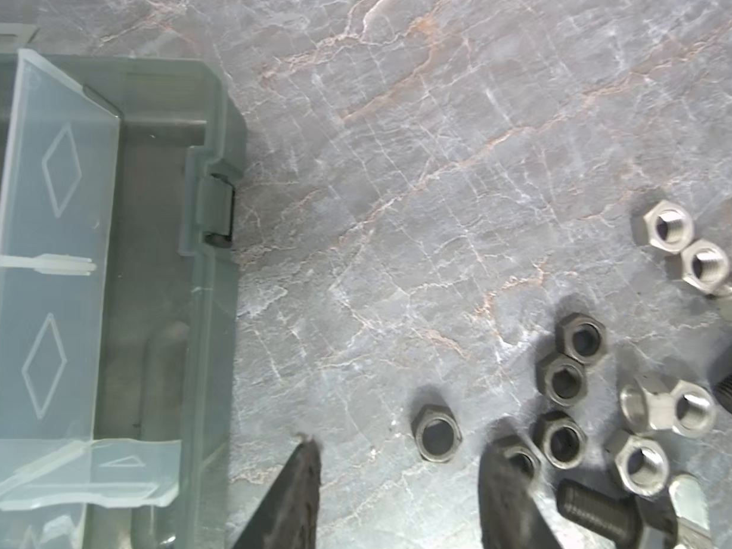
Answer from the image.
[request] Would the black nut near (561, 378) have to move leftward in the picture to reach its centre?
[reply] Yes.
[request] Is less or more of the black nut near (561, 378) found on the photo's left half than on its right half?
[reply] Less.
